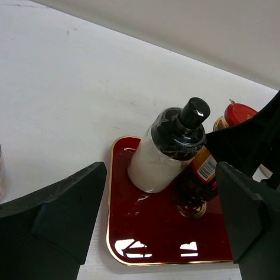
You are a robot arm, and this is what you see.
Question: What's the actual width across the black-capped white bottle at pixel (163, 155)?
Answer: About 5.9 cm.

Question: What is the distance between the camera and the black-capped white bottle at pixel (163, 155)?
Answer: About 23.9 cm.

